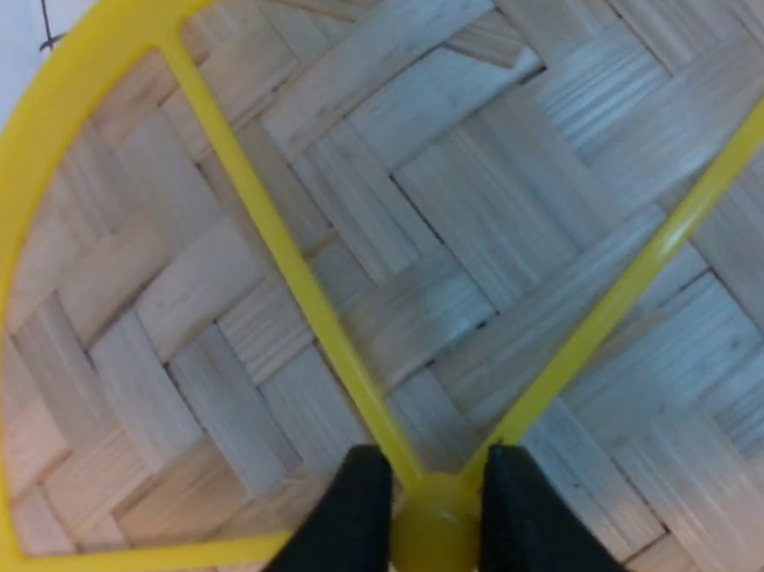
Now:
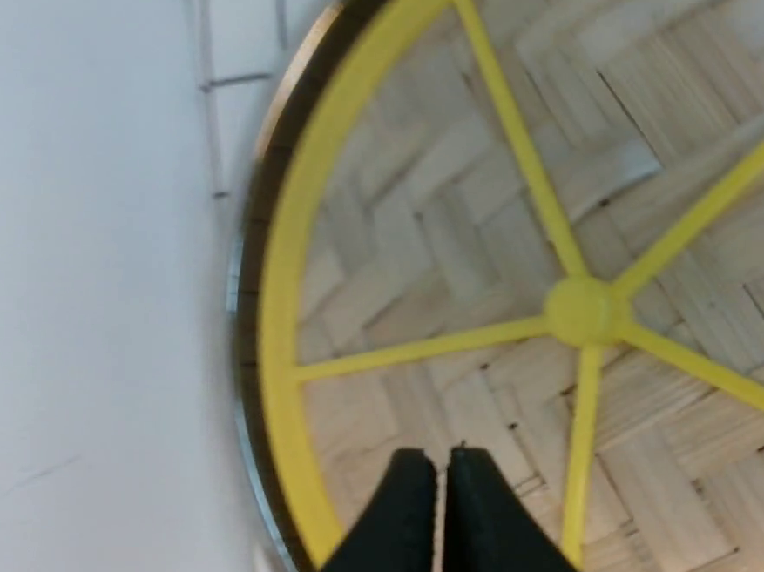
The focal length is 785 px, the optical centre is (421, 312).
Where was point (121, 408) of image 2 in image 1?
hidden
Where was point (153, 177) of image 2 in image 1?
hidden
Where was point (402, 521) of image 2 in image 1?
on the gripper
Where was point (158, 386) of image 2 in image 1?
hidden
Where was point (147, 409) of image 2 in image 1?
hidden
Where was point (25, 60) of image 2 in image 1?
out of view
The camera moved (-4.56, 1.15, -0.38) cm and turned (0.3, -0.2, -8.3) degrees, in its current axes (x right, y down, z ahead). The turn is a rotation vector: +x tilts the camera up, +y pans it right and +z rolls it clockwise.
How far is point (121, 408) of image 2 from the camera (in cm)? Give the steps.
Match in image 1: hidden, so can't triangulate
Estimated depth ≈ 29.3 cm
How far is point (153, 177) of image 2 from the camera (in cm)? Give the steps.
Match in image 1: hidden, so can't triangulate
Estimated depth ≈ 31.0 cm
